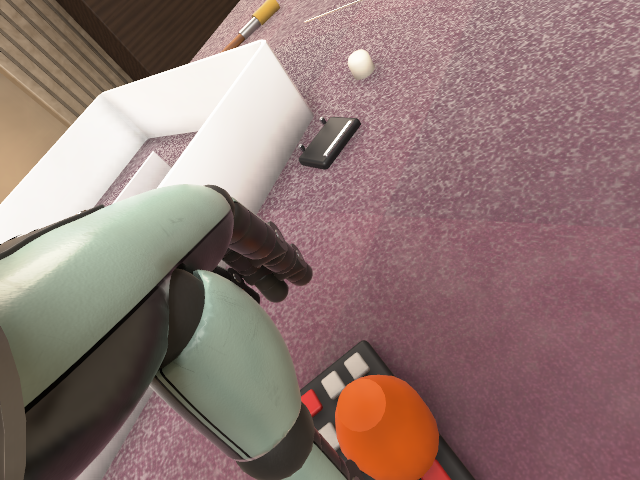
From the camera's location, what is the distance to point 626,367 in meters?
0.235

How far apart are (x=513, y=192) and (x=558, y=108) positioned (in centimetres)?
9.9

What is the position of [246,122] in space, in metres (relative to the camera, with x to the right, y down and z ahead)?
(-0.088, -0.140, 0.485)

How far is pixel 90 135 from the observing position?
2.590 feet

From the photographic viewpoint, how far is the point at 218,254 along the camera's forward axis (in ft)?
0.373

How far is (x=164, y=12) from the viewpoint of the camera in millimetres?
2391

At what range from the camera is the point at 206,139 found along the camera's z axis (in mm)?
444

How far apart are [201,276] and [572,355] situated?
252 millimetres

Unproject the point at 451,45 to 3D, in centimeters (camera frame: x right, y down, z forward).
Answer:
(16.5, -24.3, 50.8)

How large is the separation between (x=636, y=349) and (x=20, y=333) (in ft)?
0.968

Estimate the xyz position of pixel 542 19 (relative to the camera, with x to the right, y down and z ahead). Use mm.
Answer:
(246, -244, 449)

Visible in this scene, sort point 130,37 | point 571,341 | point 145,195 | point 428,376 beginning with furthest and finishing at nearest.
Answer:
point 130,37 > point 428,376 > point 571,341 > point 145,195

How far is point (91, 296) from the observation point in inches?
2.57

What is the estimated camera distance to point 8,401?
0.050 meters

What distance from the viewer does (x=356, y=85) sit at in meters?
0.567

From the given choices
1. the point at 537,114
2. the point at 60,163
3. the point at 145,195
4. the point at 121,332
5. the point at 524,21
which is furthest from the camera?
the point at 60,163

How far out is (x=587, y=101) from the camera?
356mm

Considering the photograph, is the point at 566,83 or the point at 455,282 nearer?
the point at 455,282

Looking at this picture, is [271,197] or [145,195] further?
[271,197]

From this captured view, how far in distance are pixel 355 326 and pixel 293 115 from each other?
32.1cm

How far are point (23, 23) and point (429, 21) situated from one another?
235.0 centimetres

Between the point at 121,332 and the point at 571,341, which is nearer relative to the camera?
the point at 121,332

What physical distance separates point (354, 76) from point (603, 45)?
0.965ft
